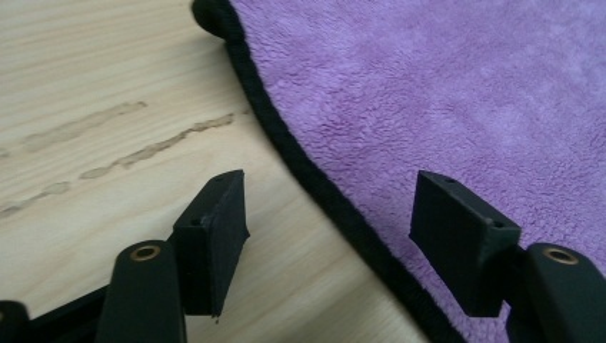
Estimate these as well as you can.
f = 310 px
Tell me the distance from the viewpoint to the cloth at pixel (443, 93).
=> It's about 15.8 centimetres away.
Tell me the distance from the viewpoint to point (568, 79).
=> It's about 17.4 centimetres away.
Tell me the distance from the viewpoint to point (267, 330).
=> It's about 9.8 centimetres away.
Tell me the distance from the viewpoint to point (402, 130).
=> It's about 14.3 centimetres away.
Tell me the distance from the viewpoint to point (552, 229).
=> It's about 12.4 centimetres away.
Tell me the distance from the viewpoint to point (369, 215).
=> It's about 12.1 centimetres away.
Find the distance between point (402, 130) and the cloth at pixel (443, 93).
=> 3.7 centimetres or so.
